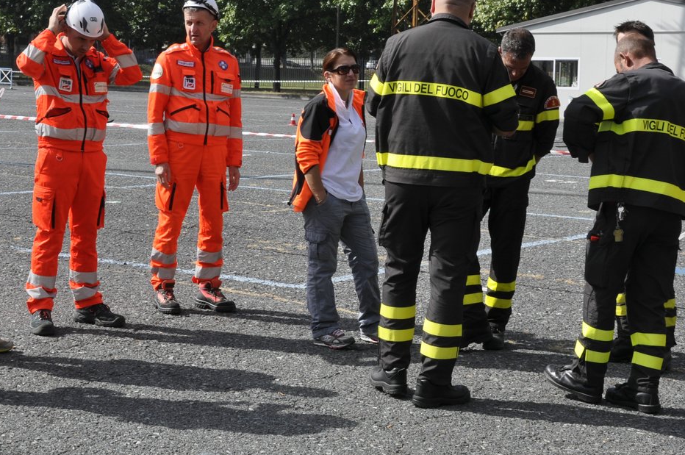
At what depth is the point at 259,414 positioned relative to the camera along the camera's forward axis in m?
4.71

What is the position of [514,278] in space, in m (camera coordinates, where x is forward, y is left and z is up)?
(6.09, -1.09, -0.32)

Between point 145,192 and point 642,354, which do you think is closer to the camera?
point 642,354

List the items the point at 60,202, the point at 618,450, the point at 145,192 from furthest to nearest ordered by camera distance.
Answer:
the point at 145,192
the point at 60,202
the point at 618,450

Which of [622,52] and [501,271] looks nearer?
[622,52]

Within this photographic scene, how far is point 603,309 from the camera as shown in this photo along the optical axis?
5.00m

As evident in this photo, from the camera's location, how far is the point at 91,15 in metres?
5.98

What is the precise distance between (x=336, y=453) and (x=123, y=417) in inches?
43.7

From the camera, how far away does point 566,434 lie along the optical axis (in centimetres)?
458

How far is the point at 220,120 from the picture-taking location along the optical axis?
6.63m

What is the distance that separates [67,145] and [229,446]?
2632 millimetres

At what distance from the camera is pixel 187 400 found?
16.1ft

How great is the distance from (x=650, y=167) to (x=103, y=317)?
140 inches

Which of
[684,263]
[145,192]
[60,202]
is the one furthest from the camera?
[145,192]

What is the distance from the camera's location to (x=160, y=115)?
6.47m

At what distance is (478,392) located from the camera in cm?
519

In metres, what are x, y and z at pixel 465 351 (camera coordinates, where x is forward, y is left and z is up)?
(5.99, -0.77, -0.77)

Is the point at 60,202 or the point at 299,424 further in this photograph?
the point at 60,202

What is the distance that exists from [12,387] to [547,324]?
351 cm

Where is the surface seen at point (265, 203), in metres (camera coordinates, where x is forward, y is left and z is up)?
(11.75, 0.95, 0.29)

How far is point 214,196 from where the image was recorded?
668 centimetres

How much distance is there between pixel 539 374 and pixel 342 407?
1305mm

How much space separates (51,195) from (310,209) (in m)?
1.66
